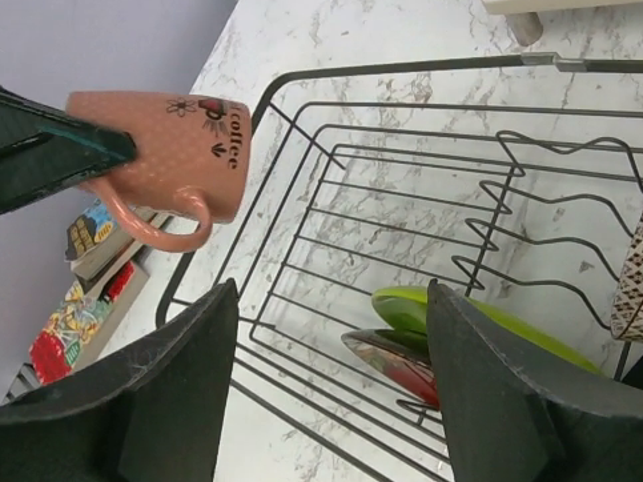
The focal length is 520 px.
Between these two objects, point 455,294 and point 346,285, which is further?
point 346,285

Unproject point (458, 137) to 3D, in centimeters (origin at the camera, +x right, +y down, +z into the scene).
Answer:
(12.5, -9.4, 46.5)

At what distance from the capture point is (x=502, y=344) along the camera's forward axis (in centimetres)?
9.7

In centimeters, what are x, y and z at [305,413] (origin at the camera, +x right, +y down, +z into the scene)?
(-1.3, 14.8, 45.2)

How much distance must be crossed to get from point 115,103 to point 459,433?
0.223 metres

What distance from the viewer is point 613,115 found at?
383 millimetres

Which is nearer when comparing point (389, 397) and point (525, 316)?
point (525, 316)

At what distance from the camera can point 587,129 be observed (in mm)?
393

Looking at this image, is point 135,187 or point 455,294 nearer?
point 455,294

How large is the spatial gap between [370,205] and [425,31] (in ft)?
0.683

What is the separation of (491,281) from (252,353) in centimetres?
23.9

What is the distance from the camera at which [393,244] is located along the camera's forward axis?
1.522 feet

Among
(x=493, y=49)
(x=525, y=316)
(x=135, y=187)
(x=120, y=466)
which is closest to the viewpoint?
(x=120, y=466)

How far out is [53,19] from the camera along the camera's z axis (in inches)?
28.23

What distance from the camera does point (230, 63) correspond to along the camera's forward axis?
0.775 m

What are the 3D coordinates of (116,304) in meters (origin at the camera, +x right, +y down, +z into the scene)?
(-0.259, 0.080, 0.668)

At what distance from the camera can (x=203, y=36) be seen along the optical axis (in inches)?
34.56

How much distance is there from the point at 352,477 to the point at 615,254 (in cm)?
25.3

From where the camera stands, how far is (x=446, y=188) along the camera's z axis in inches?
17.82

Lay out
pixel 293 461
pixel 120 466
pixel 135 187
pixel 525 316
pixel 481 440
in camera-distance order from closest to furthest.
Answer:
pixel 120 466 < pixel 481 440 < pixel 135 187 < pixel 525 316 < pixel 293 461

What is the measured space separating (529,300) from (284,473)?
24.6 centimetres

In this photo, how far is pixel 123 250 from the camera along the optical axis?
687mm

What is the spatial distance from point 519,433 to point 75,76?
823 mm
